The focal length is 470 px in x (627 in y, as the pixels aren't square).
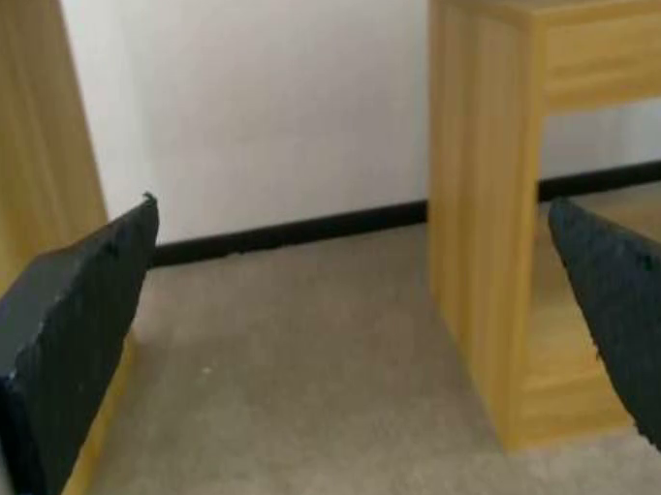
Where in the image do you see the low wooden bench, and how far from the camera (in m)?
(490, 189), 0.664 m

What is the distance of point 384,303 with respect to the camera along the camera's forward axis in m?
1.021

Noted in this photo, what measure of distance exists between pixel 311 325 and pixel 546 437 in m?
0.466

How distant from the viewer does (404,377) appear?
0.850 m

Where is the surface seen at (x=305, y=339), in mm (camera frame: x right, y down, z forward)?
(-52, 139, 953)

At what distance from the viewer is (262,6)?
1051 millimetres

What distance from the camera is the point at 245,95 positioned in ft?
3.649

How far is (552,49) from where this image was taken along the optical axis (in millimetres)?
524

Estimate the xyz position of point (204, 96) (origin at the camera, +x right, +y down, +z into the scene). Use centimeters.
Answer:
(-30.5, -27.4, 110.3)

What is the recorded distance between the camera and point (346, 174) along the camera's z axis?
1.205 meters

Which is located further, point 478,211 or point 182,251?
point 182,251

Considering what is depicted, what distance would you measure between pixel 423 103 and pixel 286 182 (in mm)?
378

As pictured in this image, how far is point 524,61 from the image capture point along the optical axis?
538mm

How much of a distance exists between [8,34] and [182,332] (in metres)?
0.553

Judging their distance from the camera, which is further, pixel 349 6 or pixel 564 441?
pixel 349 6

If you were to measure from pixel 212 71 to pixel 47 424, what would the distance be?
109.0 centimetres

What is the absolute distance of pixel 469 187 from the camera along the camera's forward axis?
29.19 inches

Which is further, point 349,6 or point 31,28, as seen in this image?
point 349,6
